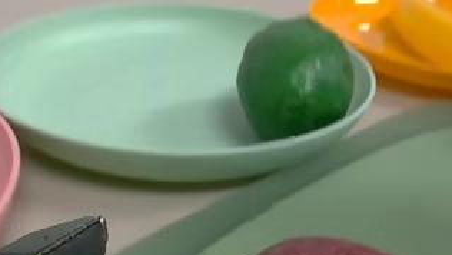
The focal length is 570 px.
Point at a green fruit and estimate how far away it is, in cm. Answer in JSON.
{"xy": [295, 79], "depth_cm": 23.5}
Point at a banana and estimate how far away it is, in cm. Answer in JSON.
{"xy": [451, 40], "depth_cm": 35.4}
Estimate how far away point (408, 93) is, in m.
0.335
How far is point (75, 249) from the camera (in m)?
0.089
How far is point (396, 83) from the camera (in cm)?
34.8
